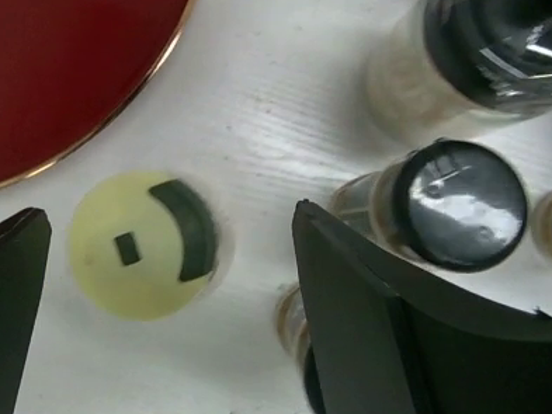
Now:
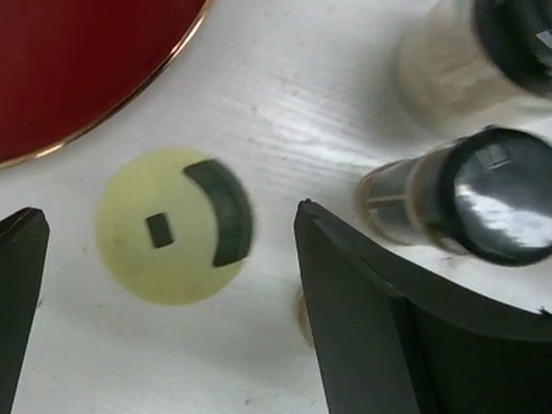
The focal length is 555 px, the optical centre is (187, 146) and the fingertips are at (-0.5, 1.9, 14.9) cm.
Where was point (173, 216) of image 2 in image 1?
[140, 235]
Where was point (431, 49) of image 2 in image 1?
[394, 65]
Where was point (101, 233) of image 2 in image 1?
[72, 254]
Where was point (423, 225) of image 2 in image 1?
[384, 235]
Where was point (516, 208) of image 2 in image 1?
[469, 216]
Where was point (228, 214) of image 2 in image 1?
[192, 231]
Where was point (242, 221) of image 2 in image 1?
[206, 237]
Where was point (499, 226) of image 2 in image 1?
[453, 234]
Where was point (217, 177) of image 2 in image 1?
[180, 197]
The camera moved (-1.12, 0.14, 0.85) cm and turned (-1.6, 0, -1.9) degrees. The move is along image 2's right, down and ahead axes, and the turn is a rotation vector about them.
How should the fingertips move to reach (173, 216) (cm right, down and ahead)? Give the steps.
Match in image 1: (140, 235)
Lens distortion: small
With the camera's turn undone = (140, 235) rotated by (1.6, 0, 1.9) degrees = (138, 218)
Disparity in x = 138 - 173 = -35 px
Pixels from centre = 138 - 187 = -49 px
Depth = (focal length * move right - pixels from centre * move ahead) / disparity = (555 * (-1.12) - (-49) * 0.85) / (-35) = (-621.6 - (-41.65)) / (-35) = -579.95 / (-35) = 16.6 cm
Right of the camera = (x - centre x) * depth / focal length = (173 - 187) * 16.6 / 555 = -0.4 cm
Down from the camera = (y - centre y) * depth / focal length = (216 - 146) * 16.6 / 555 = 2.1 cm
From the fingertips = (right, down, depth) - fingertips = (-0.4, 2.1, 16.6) - (-0.5, 1.9, 14.9) = (0.1, 0.2, 1.7) cm
Between the fingers? maybe
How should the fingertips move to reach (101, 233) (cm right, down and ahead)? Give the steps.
Match in image 1: (72, 254)
Lens distortion: small
With the camera's turn undone = (72, 254) rotated by (1.6, 0, 1.9) degrees = (69, 234)
Disparity in x = 69 - 101 = -32 px
Pixels from centre = 69 - 187 = -118 px
Depth = (focal length * move right - pixels from centre * move ahead) / disparity = (555 * (-1.12) - (-118) * 0.85) / (-32) = (-621.6 - (-100.3)) / (-32) = -521.3 / (-32) = 16.3 cm
Right of the camera = (x - centre x) * depth / focal length = (101 - 187) * 16.3 / 555 = -2.5 cm
Down from the camera = (y - centre y) * depth / focal length = (233 - 146) * 16.3 / 555 = 2.6 cm
From the fingertips = (right, down, depth) - fingertips = (-2.5, 2.6, 16.3) - (-0.5, 1.9, 14.9) = (-2.0, 0.7, 1.4) cm
Between the fingers? maybe
